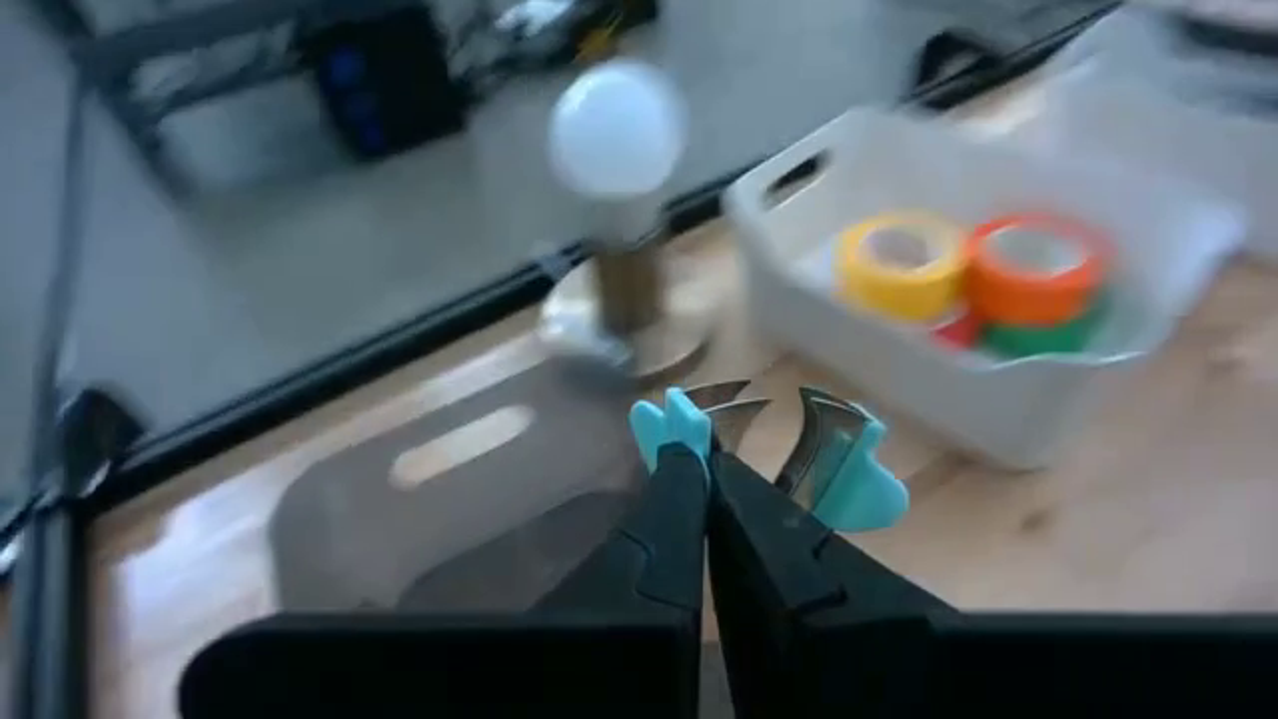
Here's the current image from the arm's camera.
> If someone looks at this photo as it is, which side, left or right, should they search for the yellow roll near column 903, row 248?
right
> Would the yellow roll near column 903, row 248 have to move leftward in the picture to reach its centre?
yes
